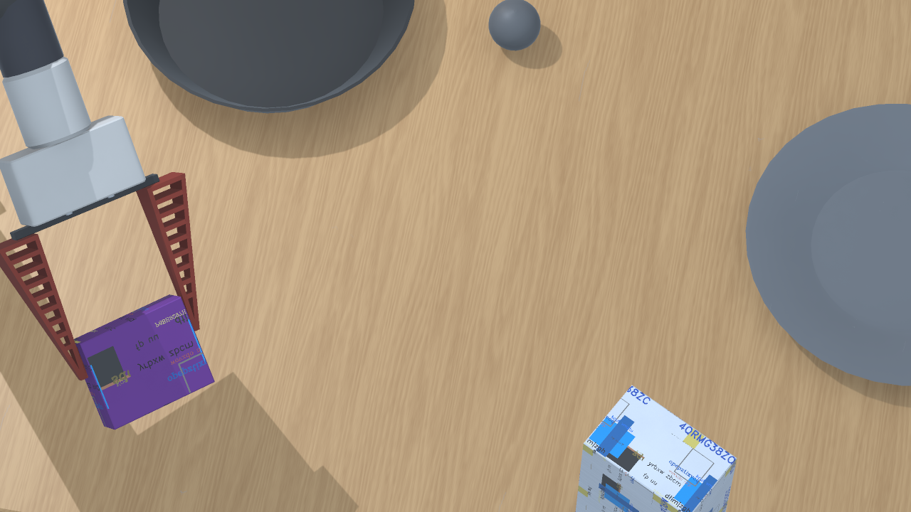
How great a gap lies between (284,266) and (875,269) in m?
0.471

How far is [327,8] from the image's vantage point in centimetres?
287.1

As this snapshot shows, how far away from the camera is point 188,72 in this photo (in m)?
2.842

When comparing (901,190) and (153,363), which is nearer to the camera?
(153,363)

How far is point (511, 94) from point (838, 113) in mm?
266

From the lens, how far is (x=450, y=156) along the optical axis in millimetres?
2814

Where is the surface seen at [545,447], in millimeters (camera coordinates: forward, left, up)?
(2697, -70, -149)

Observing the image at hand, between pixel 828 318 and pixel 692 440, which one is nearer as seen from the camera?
pixel 692 440

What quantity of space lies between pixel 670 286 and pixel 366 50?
32.5 centimetres

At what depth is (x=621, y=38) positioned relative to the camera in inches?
112.87

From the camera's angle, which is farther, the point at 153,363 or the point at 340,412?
the point at 340,412

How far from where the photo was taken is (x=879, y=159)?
2.810 m

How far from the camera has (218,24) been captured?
286.3cm

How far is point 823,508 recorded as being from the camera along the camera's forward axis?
2.677 meters

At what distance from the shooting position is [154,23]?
2.854m

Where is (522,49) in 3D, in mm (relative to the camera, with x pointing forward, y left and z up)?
(2846, -55, 170)

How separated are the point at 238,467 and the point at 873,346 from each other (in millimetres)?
507
